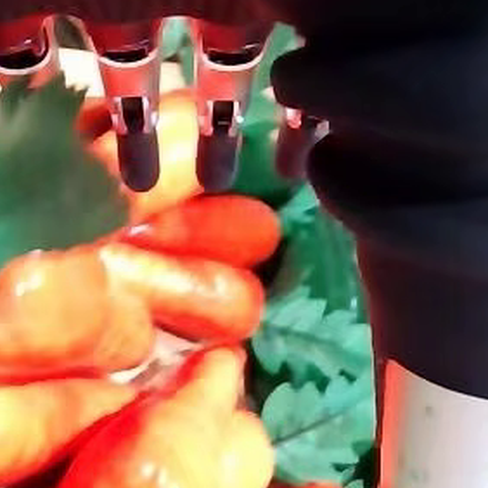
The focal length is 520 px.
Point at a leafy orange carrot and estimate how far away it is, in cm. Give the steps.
Position in the image: (205, 300)
Endpoints: (171, 331), (185, 258)
Span in pixels = √((185 − 171)² + (331 − 258)²) = 74 px
Physical span ≈ 3.7 cm
Depth = focal length × physical span ÷ span in pixels = 520 × 3.7 ÷ 74 = 26.0 cm
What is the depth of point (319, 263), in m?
0.307
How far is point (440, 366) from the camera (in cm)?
6.9
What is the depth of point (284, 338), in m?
0.298
